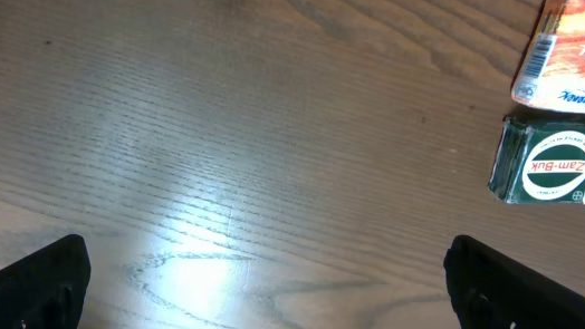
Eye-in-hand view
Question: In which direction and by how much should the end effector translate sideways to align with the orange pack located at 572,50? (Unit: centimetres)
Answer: Right 20.1 centimetres

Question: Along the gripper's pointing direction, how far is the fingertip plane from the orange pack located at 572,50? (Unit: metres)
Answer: 0.163 metres

